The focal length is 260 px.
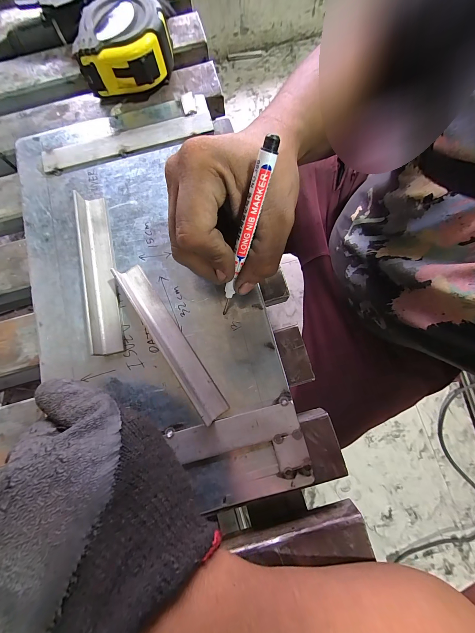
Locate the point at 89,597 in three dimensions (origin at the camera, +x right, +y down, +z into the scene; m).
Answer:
(-0.062, 0.118, 0.107)

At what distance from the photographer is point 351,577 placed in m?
0.156

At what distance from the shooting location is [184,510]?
5.37 inches

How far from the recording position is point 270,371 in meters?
0.215

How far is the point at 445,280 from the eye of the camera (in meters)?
0.238

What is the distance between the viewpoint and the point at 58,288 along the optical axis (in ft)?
0.769

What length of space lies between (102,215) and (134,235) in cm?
3.7

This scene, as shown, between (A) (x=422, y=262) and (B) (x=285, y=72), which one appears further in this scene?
(B) (x=285, y=72)

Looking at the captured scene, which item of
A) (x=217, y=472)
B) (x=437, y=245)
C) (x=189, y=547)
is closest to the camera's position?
(x=189, y=547)

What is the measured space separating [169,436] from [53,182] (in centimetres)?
26.8

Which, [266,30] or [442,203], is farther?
[266,30]

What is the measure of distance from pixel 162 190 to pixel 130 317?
0.128 m

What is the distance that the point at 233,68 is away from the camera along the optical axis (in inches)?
51.01

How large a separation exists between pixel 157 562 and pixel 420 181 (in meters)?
0.367

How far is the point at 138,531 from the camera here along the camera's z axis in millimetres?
121

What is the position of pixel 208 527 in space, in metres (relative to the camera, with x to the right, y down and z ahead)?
(-0.015, 0.110, 0.133)

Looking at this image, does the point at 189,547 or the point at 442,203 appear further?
the point at 442,203

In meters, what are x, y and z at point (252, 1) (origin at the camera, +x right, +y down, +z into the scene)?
(0.062, -1.310, 1.066)

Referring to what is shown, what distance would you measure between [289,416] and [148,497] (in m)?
0.114

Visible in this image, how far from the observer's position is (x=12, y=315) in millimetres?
236

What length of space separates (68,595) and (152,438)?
0.068 m

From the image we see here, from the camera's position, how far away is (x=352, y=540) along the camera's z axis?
19.1 cm

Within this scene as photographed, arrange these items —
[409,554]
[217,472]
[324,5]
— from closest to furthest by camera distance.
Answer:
[217,472]
[409,554]
[324,5]
